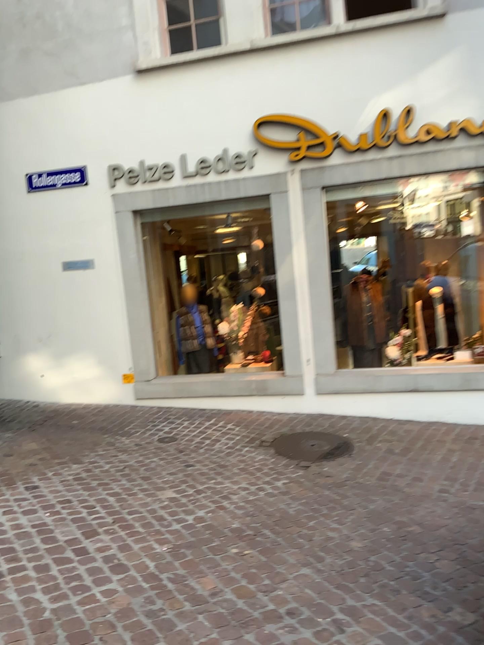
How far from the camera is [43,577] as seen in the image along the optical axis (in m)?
2.53

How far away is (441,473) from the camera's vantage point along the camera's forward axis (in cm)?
403

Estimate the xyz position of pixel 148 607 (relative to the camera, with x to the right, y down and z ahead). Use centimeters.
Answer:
(-41, 125, 233)

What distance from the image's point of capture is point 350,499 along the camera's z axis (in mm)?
3580

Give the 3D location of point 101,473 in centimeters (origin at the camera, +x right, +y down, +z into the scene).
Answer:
(-105, 113, 394)

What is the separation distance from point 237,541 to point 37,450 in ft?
7.33

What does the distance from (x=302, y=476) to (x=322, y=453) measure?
57 centimetres

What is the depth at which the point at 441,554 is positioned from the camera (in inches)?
112

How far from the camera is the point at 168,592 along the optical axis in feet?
8.01

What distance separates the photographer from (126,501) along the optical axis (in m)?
3.45

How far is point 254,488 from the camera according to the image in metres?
3.74

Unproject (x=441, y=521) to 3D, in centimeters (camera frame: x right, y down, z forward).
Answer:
(120, 122, 325)

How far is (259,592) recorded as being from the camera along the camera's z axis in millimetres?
2465

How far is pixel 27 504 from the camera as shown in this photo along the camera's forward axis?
3352 mm
